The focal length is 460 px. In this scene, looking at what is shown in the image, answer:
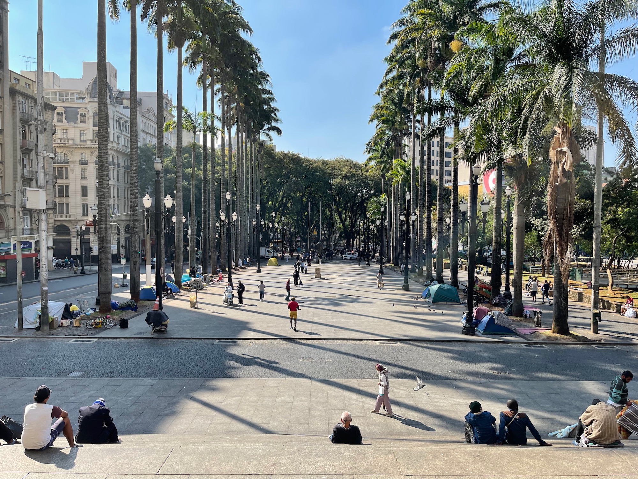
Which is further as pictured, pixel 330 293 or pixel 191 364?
pixel 330 293

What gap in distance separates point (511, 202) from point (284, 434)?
64.4 meters

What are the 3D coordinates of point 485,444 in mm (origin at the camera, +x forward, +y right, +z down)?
(8328, 2983, 3670)

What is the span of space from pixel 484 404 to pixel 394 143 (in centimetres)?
5134

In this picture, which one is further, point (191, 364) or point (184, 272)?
point (184, 272)

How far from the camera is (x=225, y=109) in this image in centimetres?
5428

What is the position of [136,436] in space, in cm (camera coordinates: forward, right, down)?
(894, -353, 380)

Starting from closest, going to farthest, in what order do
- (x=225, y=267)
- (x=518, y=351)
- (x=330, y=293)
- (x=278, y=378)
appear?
1. (x=278, y=378)
2. (x=518, y=351)
3. (x=330, y=293)
4. (x=225, y=267)

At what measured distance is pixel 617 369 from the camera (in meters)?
14.1

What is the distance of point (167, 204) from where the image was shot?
23.2 m

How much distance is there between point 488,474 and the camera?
265 inches

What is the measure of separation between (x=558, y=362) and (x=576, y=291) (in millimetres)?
17983

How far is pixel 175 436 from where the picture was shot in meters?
8.92

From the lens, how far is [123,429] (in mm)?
9492

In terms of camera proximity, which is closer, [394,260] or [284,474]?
[284,474]

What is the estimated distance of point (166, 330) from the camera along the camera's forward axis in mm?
18531

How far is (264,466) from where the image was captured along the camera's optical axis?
6.84 meters

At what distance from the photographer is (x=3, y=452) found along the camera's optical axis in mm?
7215

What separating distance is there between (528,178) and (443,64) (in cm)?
1492

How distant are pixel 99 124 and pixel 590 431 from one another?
880 inches

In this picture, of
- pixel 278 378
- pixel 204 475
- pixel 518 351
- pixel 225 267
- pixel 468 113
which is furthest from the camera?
pixel 225 267

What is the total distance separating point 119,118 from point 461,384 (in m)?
72.4

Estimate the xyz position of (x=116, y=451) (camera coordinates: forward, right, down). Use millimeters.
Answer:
(7332, -3196, 3352)
